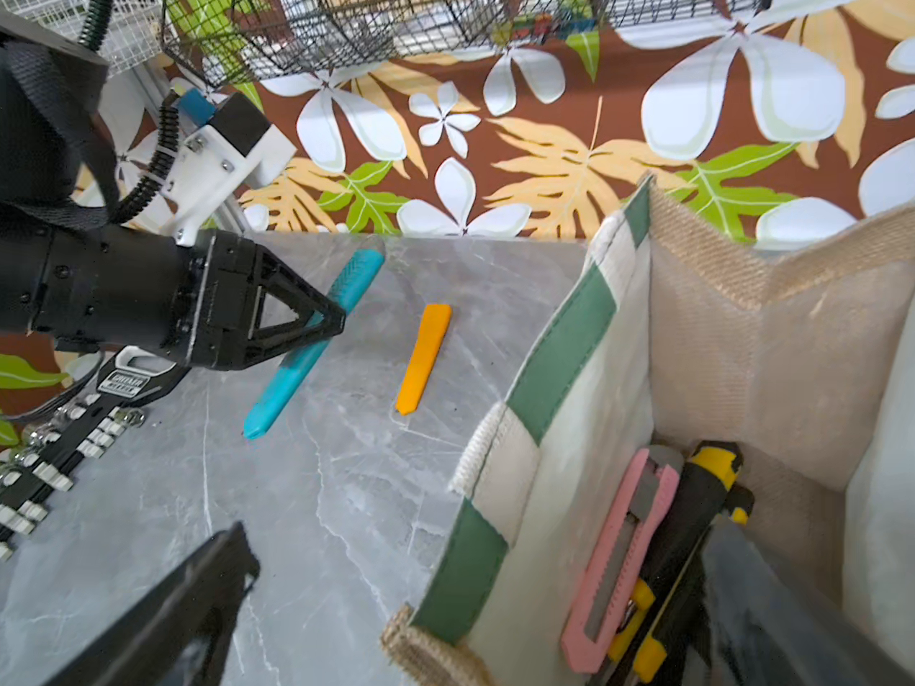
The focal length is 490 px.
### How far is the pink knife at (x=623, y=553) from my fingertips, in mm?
263 millimetres

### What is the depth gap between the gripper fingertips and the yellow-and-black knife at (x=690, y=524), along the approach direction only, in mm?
160 millimetres

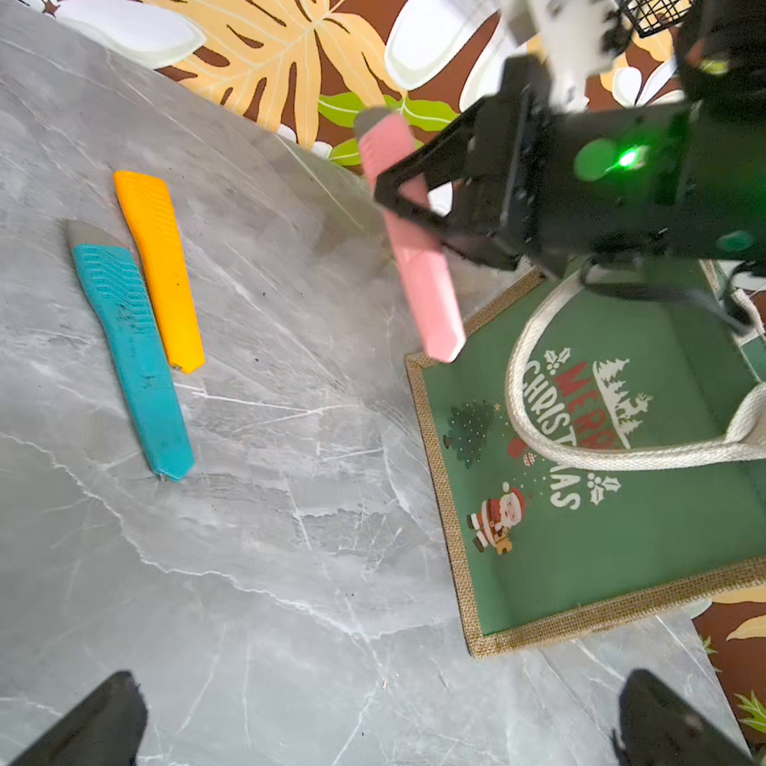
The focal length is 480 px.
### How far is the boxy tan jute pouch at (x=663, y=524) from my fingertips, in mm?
252 millimetres

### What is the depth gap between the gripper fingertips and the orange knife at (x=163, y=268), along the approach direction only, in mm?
261 millimetres

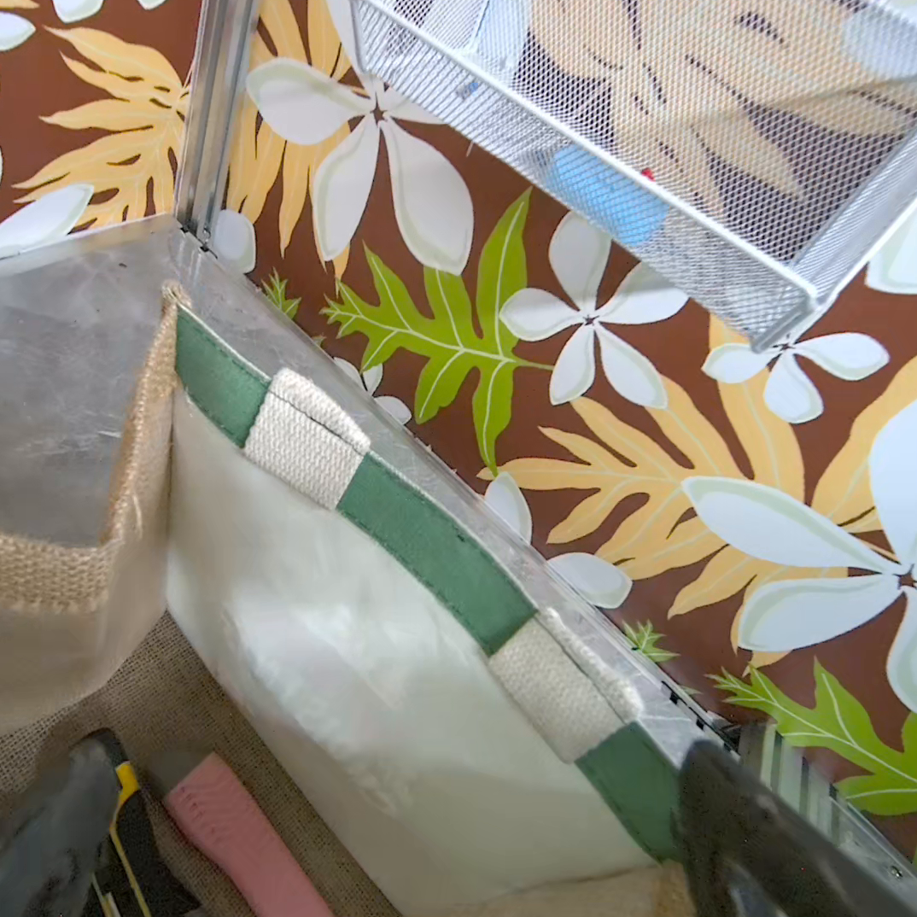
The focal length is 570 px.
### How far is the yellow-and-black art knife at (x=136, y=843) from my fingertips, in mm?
242 millimetres

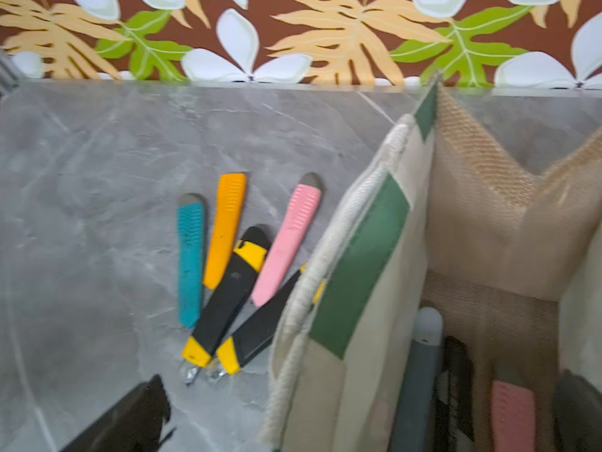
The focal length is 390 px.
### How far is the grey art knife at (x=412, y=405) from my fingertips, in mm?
275 millimetres

